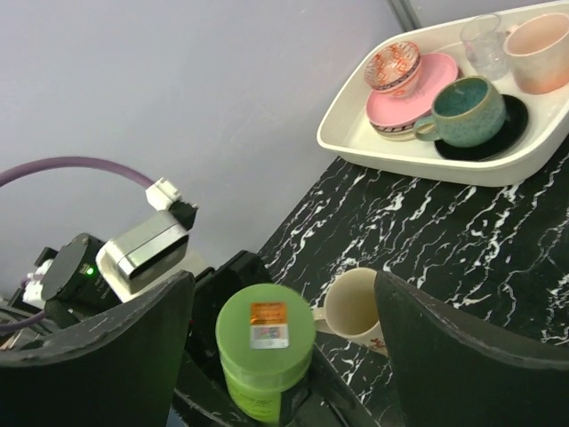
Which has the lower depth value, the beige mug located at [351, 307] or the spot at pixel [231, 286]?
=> spot at pixel [231, 286]
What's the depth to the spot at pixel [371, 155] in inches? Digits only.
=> 25.5
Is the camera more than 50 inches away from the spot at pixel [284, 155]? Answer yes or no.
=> no
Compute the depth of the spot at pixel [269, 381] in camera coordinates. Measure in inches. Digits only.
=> 6.4
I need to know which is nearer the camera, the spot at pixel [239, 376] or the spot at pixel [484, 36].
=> spot at pixel [239, 376]
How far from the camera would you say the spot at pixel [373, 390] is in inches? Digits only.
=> 19.7
